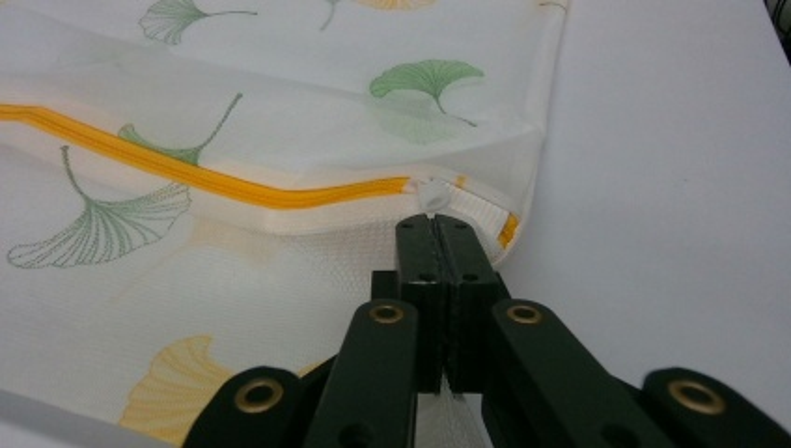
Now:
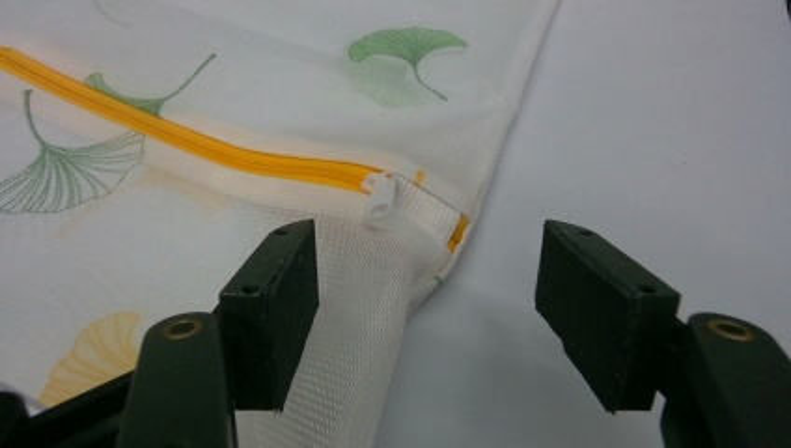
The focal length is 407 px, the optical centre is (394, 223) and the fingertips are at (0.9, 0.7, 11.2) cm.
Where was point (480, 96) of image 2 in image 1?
[506, 121]
